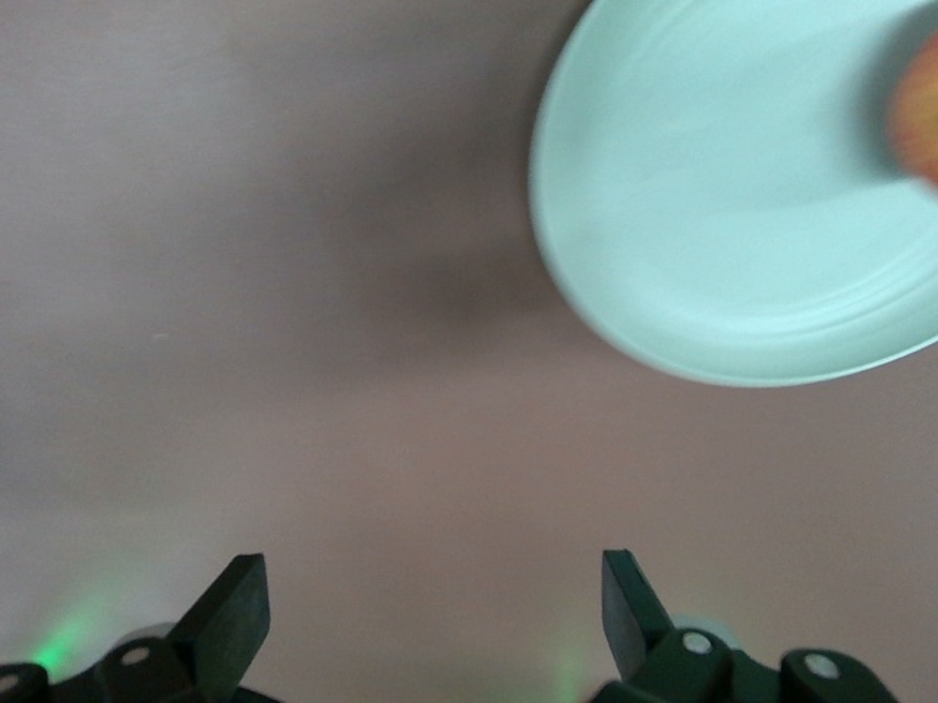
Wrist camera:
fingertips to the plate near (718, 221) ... 21 centimeters
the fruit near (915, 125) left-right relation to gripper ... right
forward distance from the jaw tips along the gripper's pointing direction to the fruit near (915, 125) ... 5 centimeters
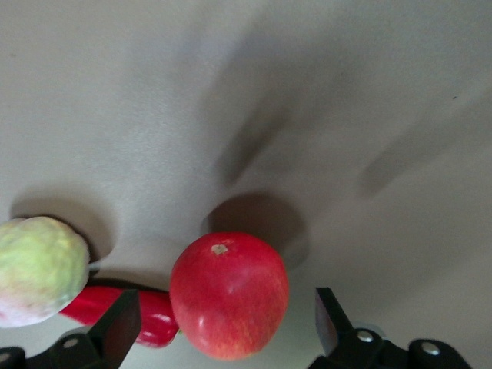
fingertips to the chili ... 11 centimeters
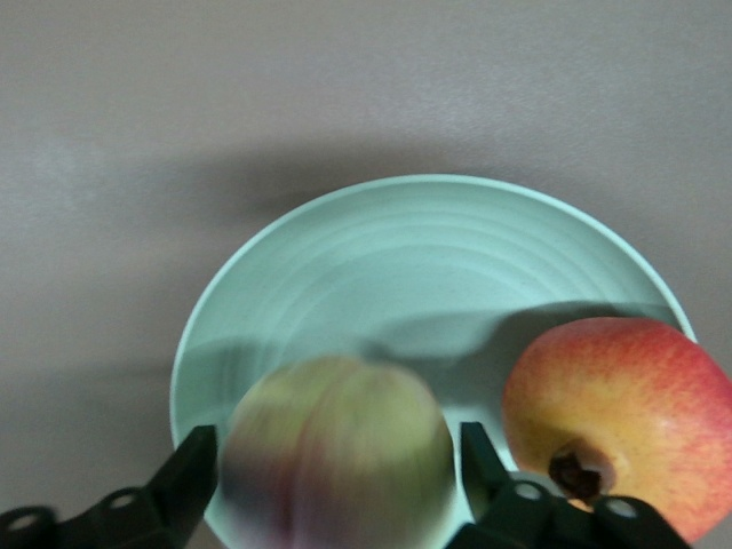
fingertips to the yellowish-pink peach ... 5 centimeters
